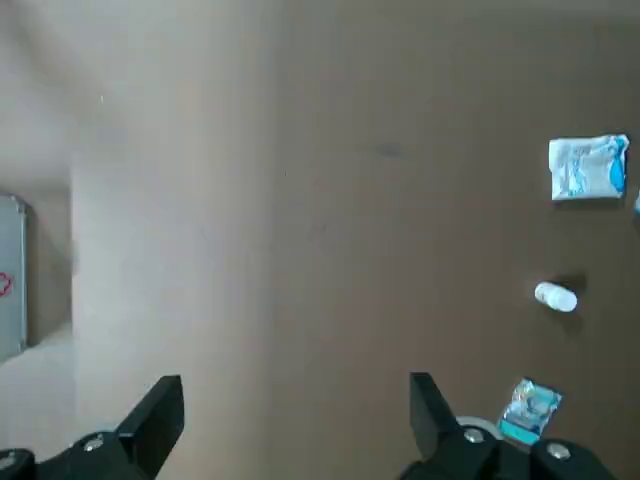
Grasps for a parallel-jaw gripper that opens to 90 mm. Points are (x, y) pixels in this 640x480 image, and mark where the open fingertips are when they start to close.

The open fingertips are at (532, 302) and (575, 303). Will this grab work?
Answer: Yes

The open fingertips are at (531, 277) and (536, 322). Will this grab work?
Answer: No

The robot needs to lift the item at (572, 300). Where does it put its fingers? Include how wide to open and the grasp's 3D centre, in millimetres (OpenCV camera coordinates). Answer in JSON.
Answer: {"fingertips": [[546, 311], [562, 280]], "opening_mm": 52, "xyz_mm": [352, 83, 582]}

